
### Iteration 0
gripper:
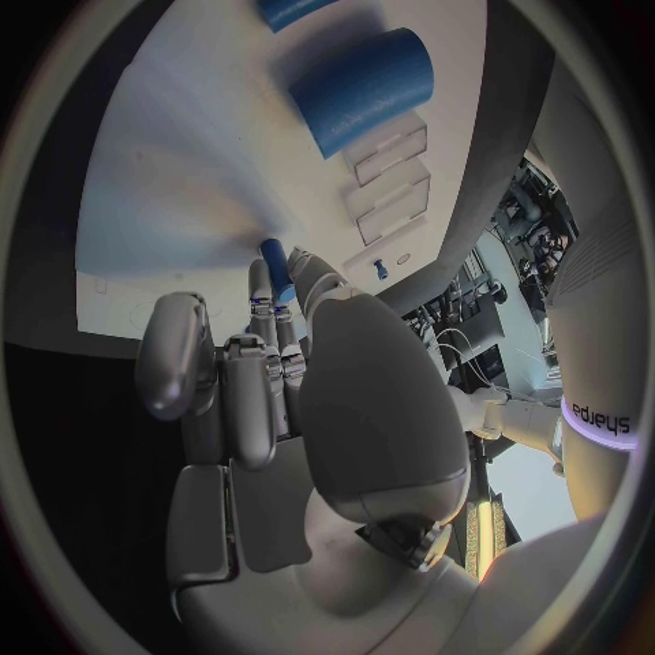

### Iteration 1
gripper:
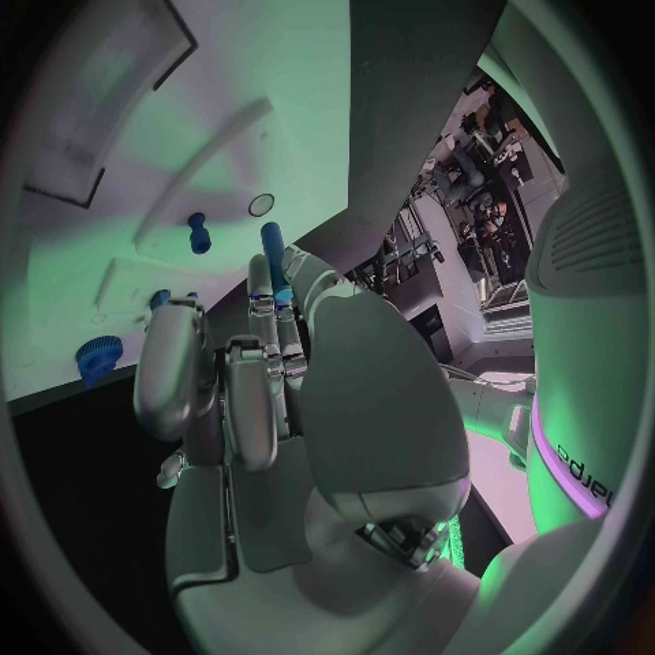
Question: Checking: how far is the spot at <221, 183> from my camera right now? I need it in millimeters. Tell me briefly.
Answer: Roughly 89 mm.

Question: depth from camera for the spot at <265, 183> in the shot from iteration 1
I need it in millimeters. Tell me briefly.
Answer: Close to 112 mm.

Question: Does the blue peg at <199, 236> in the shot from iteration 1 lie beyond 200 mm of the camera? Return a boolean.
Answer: False

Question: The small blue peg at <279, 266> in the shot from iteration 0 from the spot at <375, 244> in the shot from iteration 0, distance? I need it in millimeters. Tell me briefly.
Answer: 127 mm

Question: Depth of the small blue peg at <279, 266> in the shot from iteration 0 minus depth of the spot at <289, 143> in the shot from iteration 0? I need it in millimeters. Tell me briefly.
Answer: 41 mm, approximately.

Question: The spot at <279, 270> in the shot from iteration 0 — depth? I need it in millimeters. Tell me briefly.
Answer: Roughly 124 mm from the viewpoint.

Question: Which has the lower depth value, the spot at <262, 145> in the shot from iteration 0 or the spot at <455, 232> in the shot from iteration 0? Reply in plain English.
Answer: Going with the spot at <262, 145> in the shot from iteration 0.

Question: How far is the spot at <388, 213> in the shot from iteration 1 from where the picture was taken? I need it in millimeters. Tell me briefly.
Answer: Somewhere near 319 mm.

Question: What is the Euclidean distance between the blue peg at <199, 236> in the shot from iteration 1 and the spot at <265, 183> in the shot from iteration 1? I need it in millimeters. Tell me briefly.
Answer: Close to 55 mm.

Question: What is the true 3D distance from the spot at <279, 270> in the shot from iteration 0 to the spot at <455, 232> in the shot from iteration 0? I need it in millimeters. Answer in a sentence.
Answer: It's about 302 mm.

